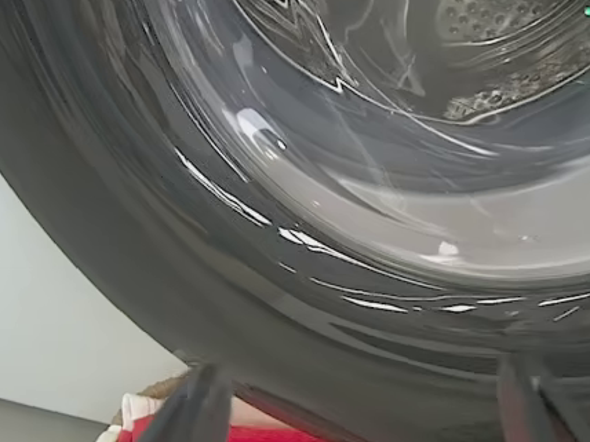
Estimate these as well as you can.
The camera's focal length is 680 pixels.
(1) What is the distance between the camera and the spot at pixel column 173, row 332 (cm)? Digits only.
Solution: 33.5
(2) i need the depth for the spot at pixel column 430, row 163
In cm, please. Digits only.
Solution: 37.3
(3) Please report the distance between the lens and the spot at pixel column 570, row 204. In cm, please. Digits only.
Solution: 37.1
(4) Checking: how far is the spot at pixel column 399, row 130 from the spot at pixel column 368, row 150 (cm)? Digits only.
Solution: 2.0
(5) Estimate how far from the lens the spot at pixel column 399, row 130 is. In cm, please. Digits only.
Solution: 36.5
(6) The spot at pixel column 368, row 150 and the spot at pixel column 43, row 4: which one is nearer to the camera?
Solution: spot at pixel column 43, row 4
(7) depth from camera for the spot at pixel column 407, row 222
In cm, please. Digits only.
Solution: 36.6
